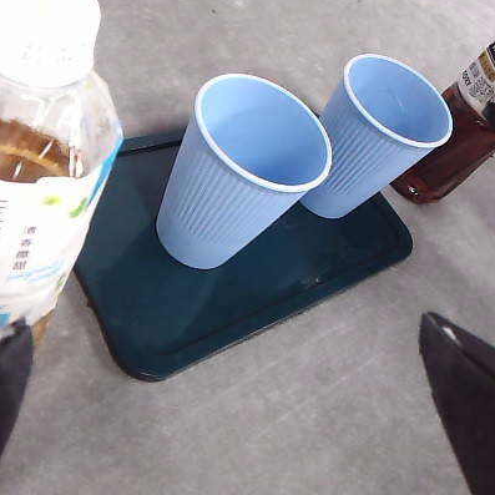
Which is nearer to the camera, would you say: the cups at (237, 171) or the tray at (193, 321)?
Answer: cups
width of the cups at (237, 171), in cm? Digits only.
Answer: 7.3
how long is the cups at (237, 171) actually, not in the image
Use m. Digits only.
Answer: 0.120
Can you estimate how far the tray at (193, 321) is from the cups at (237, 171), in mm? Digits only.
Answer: 112
